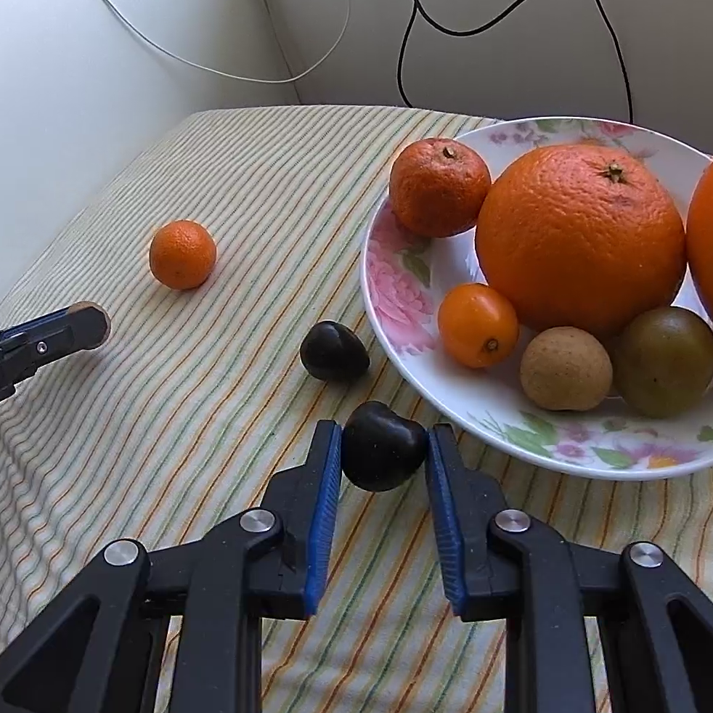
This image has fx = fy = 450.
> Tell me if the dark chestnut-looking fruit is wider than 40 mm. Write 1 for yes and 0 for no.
0
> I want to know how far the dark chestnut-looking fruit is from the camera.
Roughly 155 mm
